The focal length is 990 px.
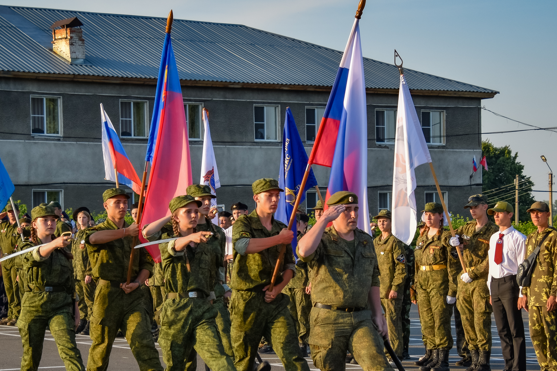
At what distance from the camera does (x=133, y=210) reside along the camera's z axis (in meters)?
31.9

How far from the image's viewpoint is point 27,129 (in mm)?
35445

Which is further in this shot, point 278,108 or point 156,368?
point 278,108

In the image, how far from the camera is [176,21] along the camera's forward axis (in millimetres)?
45094

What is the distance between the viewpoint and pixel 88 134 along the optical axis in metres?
36.6

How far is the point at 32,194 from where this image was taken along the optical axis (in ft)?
117

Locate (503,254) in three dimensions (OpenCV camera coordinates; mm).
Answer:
(2764, 847, 12188)

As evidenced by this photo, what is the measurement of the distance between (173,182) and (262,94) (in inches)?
1181

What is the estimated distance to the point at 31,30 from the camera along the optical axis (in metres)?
39.0

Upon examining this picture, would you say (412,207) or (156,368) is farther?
(412,207)

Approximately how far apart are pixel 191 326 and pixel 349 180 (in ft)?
6.93

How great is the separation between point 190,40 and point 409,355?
1167 inches

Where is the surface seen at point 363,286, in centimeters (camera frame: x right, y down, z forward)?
(67, 79, 776)

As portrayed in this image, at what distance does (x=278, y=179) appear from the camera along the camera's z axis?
43.2 m

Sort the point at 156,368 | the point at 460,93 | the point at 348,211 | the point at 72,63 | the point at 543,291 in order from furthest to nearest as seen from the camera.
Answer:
the point at 460,93, the point at 72,63, the point at 543,291, the point at 156,368, the point at 348,211

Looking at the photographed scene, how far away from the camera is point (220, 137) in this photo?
1541 inches

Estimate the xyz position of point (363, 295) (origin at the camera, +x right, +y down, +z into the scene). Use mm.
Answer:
(664, 864, 7749)

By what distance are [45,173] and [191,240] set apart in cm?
2917

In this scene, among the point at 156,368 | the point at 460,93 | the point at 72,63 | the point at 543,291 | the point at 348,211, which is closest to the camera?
the point at 348,211

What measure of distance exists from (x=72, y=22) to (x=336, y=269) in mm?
30684

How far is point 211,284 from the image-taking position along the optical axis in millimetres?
8287

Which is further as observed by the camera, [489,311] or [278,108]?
[278,108]

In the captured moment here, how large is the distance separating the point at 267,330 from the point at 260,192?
1.26 m
